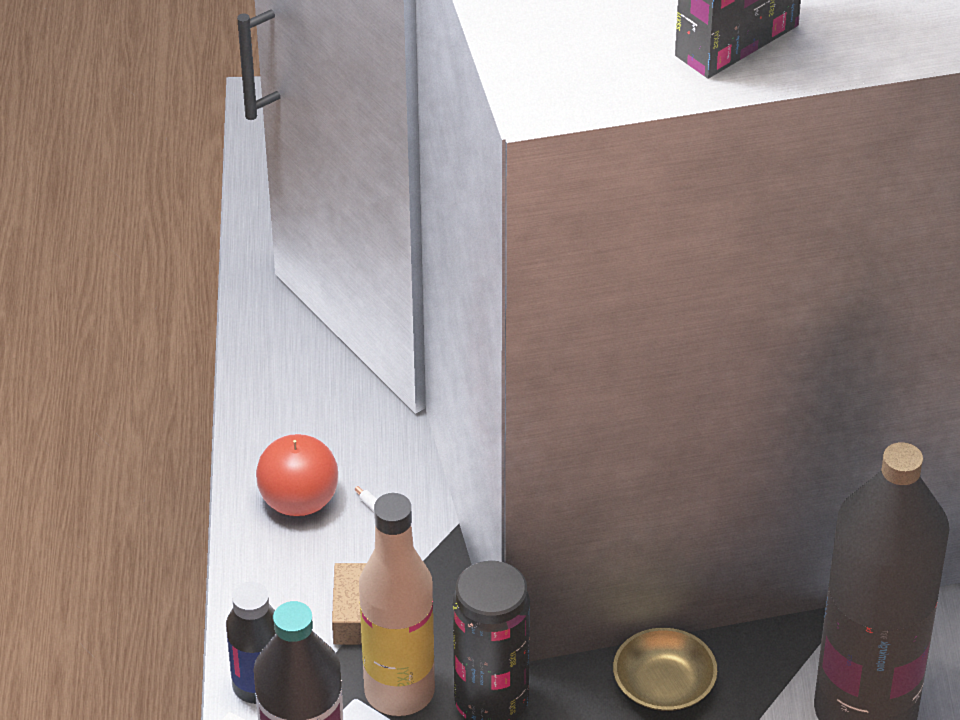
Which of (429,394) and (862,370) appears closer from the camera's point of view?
(862,370)

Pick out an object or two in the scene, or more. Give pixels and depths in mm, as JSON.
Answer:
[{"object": "bottle", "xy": [882, 595], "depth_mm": 2274}]

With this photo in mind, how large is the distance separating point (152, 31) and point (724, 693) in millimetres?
2302

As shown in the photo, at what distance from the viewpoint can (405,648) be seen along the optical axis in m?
2.373

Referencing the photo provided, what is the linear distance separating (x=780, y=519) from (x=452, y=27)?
525mm

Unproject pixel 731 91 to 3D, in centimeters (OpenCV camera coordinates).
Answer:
(18.1, -19.4, 208.8)

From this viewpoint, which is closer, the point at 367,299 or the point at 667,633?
the point at 667,633

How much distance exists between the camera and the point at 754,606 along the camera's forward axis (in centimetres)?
249.3

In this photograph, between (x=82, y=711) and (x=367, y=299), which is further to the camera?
(x=82, y=711)

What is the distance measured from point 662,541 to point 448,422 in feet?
0.823

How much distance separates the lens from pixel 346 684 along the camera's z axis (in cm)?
246.0

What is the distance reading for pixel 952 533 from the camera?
8.150ft

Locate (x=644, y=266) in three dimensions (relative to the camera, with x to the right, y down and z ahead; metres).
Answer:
(0.123, -0.070, 2.170)

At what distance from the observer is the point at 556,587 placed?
95.05 inches

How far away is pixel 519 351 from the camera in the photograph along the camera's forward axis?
220.4 cm

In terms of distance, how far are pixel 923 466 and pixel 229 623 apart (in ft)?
1.941

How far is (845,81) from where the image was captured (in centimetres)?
209.6

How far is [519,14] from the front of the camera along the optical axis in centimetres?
215.1
